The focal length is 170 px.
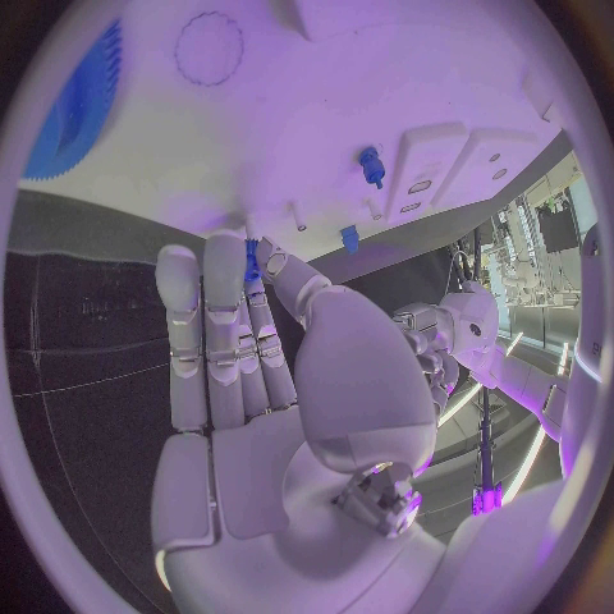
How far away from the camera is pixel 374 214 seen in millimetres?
146

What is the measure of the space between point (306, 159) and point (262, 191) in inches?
1.35

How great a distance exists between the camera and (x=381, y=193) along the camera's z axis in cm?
14.1

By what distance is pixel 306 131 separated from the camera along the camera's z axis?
0.071 meters

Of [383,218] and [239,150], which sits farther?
[383,218]

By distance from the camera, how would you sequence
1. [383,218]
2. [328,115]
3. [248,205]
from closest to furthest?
[328,115]
[248,205]
[383,218]

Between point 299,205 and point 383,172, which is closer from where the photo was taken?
point 383,172

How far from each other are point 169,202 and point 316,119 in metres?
0.093

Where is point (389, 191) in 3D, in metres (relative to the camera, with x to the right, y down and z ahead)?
(0.083, -0.088, 0.138)

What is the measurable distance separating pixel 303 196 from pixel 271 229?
0.046 meters

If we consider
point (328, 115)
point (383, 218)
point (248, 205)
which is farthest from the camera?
point (383, 218)

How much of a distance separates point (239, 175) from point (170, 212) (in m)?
0.052

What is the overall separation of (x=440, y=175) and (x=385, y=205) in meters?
0.064

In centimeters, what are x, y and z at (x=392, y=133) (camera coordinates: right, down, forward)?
(5.6, -8.5, 7.7)

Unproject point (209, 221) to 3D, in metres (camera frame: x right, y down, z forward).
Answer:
(-0.070, -0.052, 0.114)

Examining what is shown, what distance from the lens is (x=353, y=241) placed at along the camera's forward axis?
19.5cm

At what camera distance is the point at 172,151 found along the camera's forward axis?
5.4 centimetres

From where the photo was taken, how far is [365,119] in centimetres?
6.8

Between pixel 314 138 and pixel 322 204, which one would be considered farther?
pixel 322 204

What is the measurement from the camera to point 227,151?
69 millimetres

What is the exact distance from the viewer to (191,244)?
132mm

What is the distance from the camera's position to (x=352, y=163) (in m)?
0.099

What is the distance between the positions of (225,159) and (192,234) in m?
0.070
